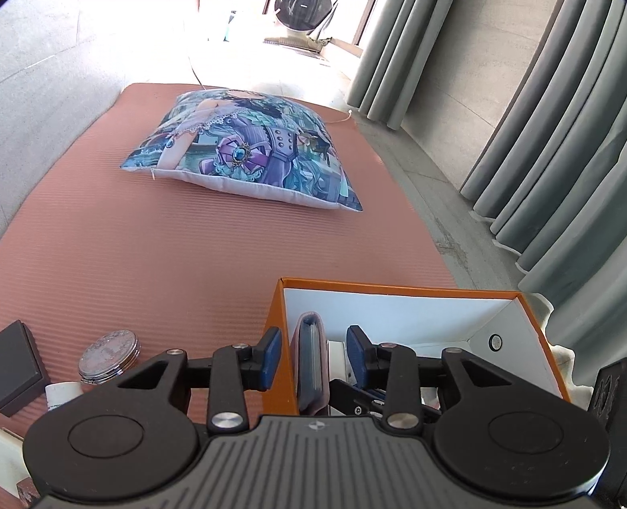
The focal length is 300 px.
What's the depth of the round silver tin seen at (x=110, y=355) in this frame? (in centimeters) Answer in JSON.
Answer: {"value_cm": 20.5}
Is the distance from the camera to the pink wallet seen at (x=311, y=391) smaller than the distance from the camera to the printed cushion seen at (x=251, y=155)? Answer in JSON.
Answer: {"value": true}
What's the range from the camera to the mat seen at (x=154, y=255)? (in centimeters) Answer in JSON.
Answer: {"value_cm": 33.7}
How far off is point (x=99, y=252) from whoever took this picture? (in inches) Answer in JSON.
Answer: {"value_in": 12.3}
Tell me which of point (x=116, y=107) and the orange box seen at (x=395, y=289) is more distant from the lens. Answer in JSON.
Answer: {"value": "point (x=116, y=107)"}
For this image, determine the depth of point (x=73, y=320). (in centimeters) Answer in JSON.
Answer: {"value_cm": 24.3}
